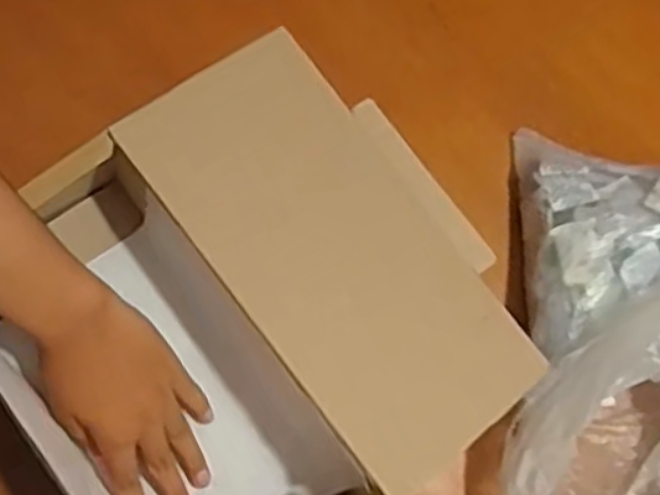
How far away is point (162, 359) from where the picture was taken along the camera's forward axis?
480 mm

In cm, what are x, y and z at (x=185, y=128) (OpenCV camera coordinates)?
(-8.8, -7.2, 48.0)

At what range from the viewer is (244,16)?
59.7 cm

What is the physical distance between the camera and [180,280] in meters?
0.55

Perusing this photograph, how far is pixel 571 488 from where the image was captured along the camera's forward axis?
563mm

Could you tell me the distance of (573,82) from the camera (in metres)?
0.64

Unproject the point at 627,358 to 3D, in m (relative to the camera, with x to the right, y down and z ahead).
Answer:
(0.167, 0.065, 0.508)

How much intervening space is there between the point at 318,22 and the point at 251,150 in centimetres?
15.7

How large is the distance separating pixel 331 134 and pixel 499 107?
16.7 cm

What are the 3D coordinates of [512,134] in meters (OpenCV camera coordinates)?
(0.126, -0.081, 0.623)

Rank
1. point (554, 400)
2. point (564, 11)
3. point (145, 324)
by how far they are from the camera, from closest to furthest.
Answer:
point (145, 324) < point (554, 400) < point (564, 11)

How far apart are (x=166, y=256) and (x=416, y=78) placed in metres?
0.22

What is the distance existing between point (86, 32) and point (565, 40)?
35.5cm

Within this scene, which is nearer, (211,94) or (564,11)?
(211,94)

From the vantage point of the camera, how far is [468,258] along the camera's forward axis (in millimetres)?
521

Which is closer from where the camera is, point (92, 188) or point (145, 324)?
point (145, 324)

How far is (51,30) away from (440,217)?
0.31 meters

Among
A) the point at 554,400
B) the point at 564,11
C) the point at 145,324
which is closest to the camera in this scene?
the point at 145,324

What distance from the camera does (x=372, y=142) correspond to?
519 mm

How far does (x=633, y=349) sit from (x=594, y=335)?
0.089 ft

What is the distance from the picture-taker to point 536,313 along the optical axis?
22.58 inches

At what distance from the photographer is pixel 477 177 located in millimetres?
611

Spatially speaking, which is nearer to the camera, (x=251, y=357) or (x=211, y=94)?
(x=211, y=94)
